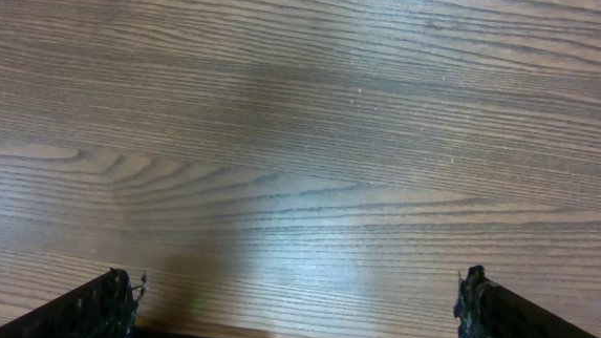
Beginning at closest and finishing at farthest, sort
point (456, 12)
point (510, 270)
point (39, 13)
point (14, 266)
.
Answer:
point (456, 12)
point (39, 13)
point (510, 270)
point (14, 266)

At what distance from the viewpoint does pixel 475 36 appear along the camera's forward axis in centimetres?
25.2

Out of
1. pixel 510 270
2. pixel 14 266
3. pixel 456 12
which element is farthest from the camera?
pixel 14 266

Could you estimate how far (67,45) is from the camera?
0.278 meters

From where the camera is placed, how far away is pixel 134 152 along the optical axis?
0.307 meters

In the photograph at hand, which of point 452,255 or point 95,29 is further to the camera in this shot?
point 452,255

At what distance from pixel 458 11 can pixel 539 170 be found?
0.148 metres

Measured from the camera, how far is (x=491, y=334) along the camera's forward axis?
8.3 cm

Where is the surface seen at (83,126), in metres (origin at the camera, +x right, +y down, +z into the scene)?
(-0.194, -0.038, 0.302)

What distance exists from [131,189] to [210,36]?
16.1 centimetres

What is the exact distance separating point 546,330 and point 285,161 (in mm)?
244

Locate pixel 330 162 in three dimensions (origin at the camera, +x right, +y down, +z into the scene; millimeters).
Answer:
(26, -6, 295)

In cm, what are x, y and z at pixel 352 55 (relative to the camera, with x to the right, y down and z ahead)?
(4.0, -8.8, 26.3)

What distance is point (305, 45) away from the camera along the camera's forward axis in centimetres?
26.4

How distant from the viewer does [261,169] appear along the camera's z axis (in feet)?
0.992

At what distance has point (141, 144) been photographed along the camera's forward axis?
30.3 cm

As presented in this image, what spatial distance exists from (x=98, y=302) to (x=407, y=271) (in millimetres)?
296

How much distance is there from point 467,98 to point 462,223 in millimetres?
112

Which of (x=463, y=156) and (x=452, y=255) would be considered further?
(x=452, y=255)

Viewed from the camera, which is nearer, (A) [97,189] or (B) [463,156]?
(B) [463,156]

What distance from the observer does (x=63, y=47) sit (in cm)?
27.9

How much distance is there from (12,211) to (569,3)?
518 mm

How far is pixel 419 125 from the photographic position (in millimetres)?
278
